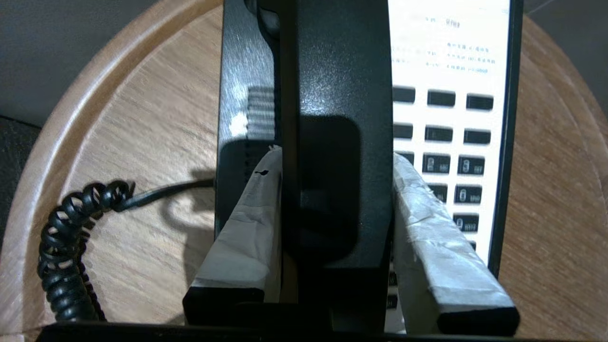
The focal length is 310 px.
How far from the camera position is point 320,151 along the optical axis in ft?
0.29

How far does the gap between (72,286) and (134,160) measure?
0.234 ft

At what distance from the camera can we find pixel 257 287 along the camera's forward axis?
0.06 meters

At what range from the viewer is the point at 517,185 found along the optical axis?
22.0 centimetres

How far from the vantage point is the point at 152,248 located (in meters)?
0.17

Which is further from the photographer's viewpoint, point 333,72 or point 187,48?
point 187,48

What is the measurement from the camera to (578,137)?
228 millimetres

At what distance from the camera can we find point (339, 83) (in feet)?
0.29

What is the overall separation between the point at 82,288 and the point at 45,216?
4.2cm

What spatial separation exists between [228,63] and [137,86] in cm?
7.8

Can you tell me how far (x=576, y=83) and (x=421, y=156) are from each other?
183 mm

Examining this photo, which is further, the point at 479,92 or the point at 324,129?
the point at 479,92

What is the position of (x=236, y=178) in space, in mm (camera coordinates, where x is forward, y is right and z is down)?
(133, -29, 1)

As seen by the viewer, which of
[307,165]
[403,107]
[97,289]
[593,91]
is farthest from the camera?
[593,91]

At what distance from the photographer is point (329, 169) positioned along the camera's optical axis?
0.297 feet

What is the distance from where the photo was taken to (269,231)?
0.08 m

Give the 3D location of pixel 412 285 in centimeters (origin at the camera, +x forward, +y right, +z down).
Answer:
(7.2, 2.5, 2.6)

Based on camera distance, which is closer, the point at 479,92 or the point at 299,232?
the point at 299,232

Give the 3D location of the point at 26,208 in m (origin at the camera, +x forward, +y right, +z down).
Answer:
(0.160, -0.143, 0.017)

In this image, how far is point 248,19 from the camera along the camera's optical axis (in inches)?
5.17

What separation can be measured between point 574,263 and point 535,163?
83 mm

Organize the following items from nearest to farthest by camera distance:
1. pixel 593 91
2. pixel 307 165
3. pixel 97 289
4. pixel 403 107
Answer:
pixel 307 165, pixel 403 107, pixel 97 289, pixel 593 91

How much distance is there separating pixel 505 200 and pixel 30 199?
0.25 metres
